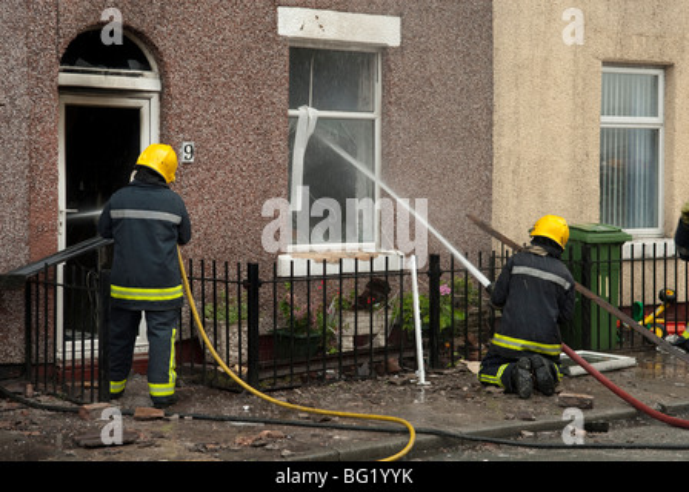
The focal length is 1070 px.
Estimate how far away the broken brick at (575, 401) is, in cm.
798.8
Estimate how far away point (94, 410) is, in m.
7.320
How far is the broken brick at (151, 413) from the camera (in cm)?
730.9
